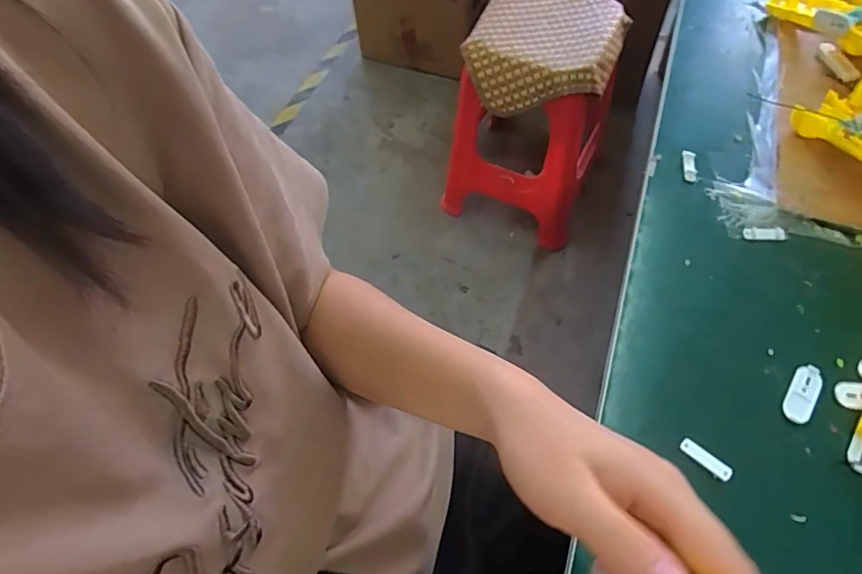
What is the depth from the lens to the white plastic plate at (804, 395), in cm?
41.3
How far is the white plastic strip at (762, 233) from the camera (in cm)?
48.4
